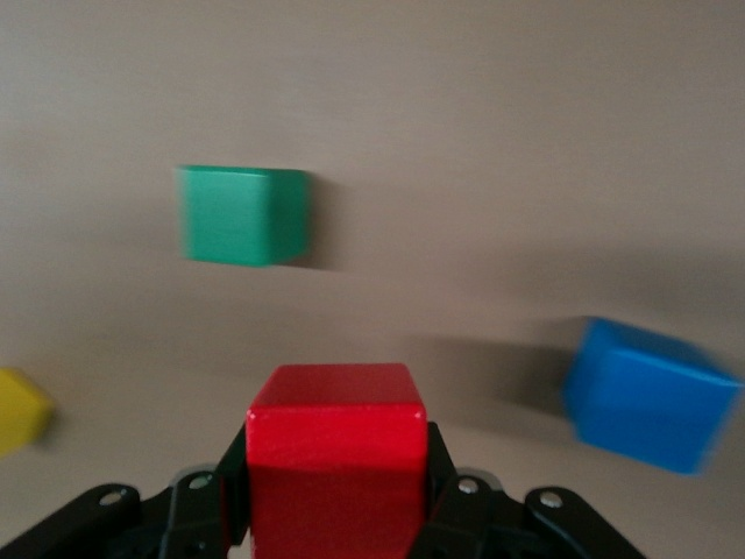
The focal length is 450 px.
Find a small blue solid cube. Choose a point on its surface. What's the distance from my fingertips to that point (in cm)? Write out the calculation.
Where the fingertips would meet: at (345, 445), depth ≈ 16.4 cm
Small blue solid cube: at (647, 398), depth ≈ 19.4 cm
Ahead = object depth - fingertip depth = 19.4 - 16.4 = 3.0 cm
Right of the fingertips ≈ 12.9 cm
Down from the fingertips ≈ -0.9 cm
Distance = √(ahead² + right² + down²) = √(3.0² + 12.9² + (-0.9)²) = 13.3 cm
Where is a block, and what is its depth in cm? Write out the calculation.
Location: (338, 431)
Opposite edges: (248, 461), (425, 461)
Span in pixels = 425 - 248 = 177 px
Actual span ≈ 5.1 cm
Distance = focal length · actual span / span in pixels = 450 · 5.1 / 177 = 13.0 cm
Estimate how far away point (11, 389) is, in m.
0.352
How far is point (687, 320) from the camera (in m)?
0.226
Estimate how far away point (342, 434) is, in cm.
13.0
